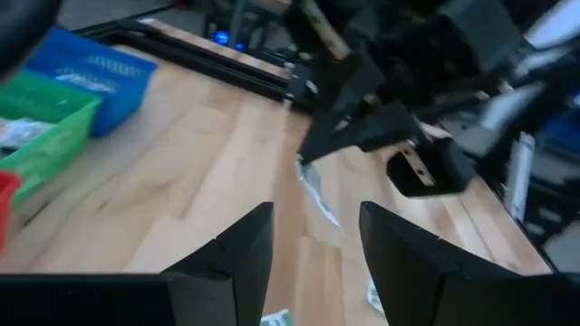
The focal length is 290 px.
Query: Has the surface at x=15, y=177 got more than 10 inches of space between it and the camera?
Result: No
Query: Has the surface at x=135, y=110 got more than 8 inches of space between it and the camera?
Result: Yes
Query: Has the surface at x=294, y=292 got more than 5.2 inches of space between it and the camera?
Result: Yes
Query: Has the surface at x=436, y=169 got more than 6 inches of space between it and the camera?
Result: Yes
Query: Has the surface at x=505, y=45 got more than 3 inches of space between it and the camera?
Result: Yes
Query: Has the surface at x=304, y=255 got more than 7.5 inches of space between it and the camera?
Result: Yes
